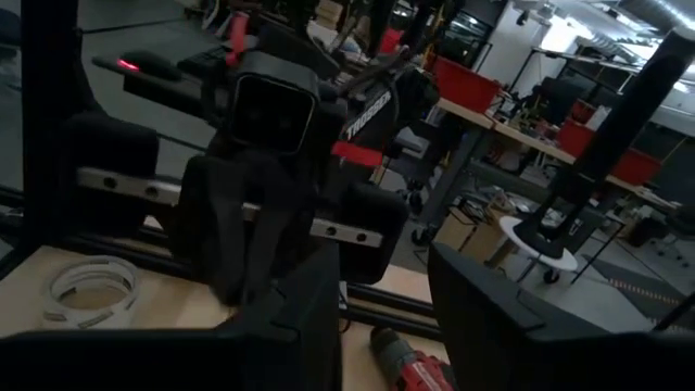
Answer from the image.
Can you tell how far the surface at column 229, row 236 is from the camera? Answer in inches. It's roughly 5.8 inches from the lens.
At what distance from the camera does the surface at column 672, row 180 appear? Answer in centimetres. About 455.1 centimetres.
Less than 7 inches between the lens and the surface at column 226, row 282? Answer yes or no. Yes
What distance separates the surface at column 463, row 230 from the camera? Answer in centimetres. Maybe 229.8 centimetres.
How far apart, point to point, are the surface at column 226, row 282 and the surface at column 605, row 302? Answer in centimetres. Best guess: 372.3 centimetres.
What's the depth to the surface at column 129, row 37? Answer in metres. 3.552 metres, roughly.
